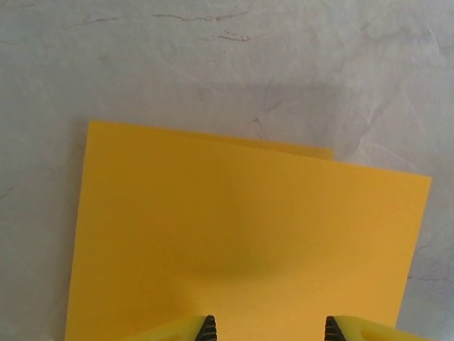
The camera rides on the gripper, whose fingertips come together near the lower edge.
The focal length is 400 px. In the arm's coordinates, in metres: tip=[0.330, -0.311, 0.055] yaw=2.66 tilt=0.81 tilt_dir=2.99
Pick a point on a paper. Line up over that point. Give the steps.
Paper: at (265, 240)
Going straight down, the gripper lands at: (237, 316)
Offset right in the image ≈ 0.008 m
Offset up in the image ≈ 0.020 m
Image right, in the arm's axes = (cos(yaw), sin(yaw)) = (cos(2.66), sin(2.66)) = (-0.886, 0.463)
Image up, in the arm's axes = (-sin(yaw), cos(yaw)) = (-0.463, -0.886)
Move = offset right × image right + offset up × image up = 0.008 × (-0.886, 0.463) + 0.020 × (-0.463, -0.886) = (-0.016, -0.014) m
Goal = tip + move = (0.330, -0.311) + (-0.016, -0.014) = (0.314, -0.325) m
Length of the move = √((-0.016)² + (-0.014)²) = 0.021 m
Lined up to begin with (within 0.02 m)? 0.021 ≥ 0.02, so no
